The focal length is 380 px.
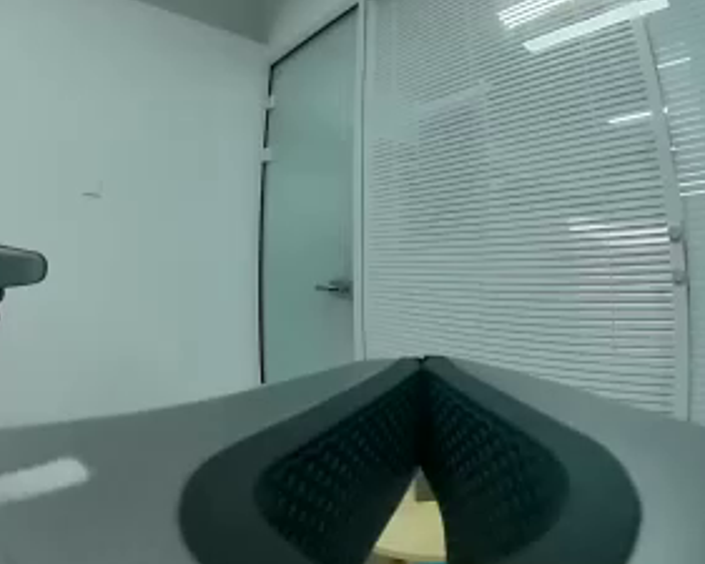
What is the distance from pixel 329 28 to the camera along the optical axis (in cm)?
168.0

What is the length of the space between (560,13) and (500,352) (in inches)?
41.69

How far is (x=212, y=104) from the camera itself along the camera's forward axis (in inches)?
80.64

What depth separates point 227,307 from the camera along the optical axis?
7.359 feet

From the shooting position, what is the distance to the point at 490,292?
3.692 feet

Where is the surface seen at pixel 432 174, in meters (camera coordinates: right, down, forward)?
(0.275, -0.368, 1.251)

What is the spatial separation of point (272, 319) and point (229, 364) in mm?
375

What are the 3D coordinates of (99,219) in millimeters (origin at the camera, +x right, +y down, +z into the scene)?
(-1294, -250, 1797)

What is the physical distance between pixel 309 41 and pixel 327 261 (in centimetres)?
123.2

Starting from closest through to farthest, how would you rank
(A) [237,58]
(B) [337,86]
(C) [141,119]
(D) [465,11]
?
(D) [465,11] → (B) [337,86] → (C) [141,119] → (A) [237,58]

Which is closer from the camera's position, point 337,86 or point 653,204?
point 653,204

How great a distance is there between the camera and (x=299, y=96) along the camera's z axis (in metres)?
1.920

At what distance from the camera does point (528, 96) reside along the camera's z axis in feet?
3.106

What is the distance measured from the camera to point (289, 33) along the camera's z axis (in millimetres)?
1948

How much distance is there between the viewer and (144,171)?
74.54 inches

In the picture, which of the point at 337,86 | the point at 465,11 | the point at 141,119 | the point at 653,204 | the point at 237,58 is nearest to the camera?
the point at 653,204

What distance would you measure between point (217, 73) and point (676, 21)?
90.47 inches

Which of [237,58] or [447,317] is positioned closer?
[447,317]

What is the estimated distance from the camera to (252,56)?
2.143 metres

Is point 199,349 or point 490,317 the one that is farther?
point 199,349

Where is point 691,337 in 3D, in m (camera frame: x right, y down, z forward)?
(0.784, 0.185, 0.712)

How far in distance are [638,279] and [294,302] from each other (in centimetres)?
159.2

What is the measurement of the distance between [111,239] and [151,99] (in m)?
0.779
